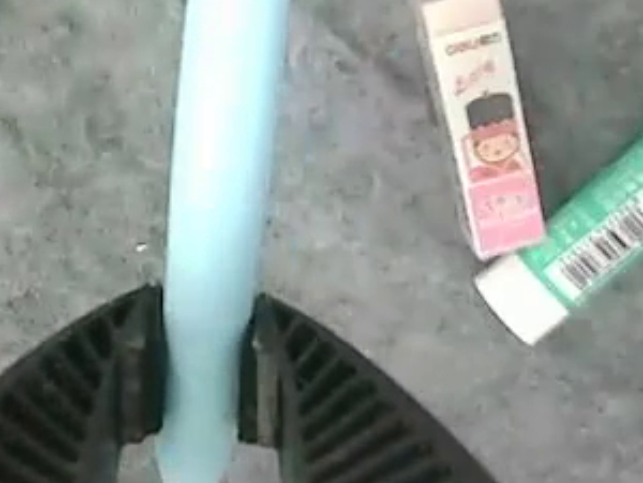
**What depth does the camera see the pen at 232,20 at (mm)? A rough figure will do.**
approx. 106mm

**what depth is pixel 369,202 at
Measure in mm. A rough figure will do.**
approx. 228mm

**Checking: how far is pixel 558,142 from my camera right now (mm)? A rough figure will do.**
approx. 228mm

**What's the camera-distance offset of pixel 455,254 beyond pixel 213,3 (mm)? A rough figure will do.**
approx. 128mm

